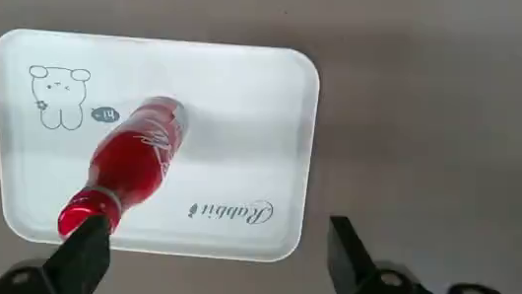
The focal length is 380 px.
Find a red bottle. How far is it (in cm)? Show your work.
Position in the image: (131, 159)
Opposite edges: (94, 154), (156, 189)
Size in the image = sqrt((156 - 94)^2 + (189 - 154)^2) = 71 px
Real size: about 4.7 cm
Distance = focal length * real size / size in the image = 380 * 4.7 / 71 = 25.2 cm
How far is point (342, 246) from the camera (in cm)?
11.5
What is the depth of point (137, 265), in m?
0.415
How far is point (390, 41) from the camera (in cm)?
35.3
